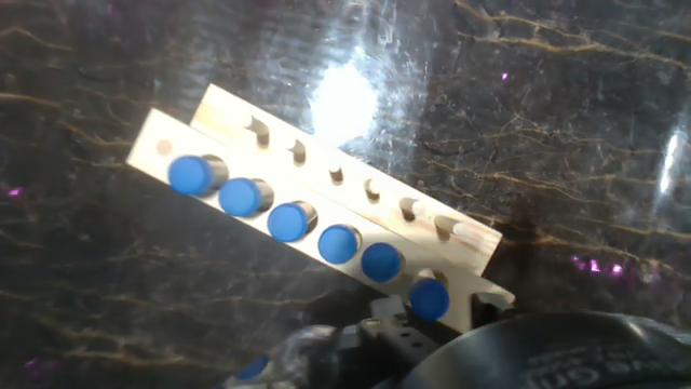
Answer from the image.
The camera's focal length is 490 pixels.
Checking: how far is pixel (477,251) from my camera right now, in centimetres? 35.4
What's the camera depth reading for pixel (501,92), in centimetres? 36.1
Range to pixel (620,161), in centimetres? 36.5
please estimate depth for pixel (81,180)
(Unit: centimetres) 36.3
